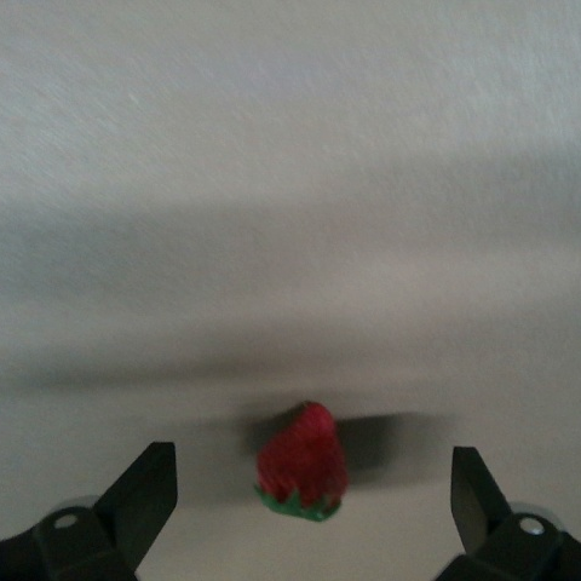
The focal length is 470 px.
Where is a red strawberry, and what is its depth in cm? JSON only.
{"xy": [300, 465], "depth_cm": 15.2}
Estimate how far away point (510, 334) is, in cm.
16.5
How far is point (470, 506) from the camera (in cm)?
12.8
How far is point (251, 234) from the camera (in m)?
0.151
